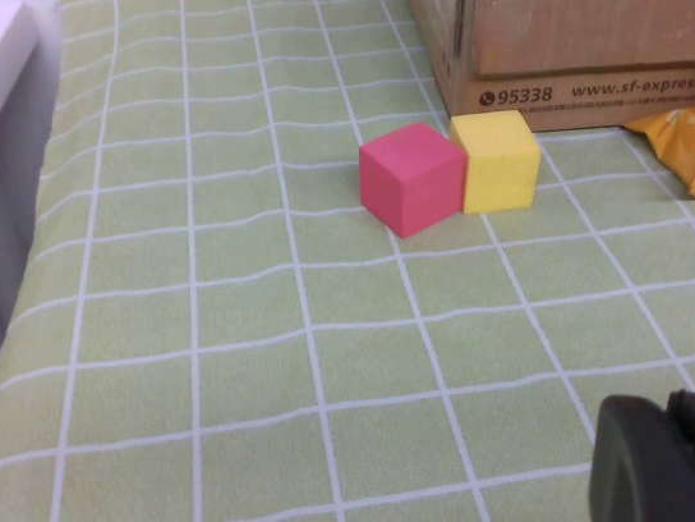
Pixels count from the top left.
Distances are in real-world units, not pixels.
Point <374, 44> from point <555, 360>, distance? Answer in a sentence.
The vector from point <374, 44> to point <555, 360> has a length of 29.9 centimetres.
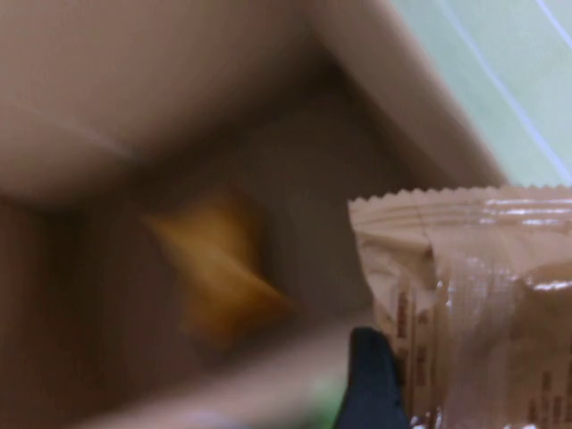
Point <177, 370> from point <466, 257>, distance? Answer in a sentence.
The vector from point <177, 370> to point <466, 257> has a length of 28.1 centimetres.
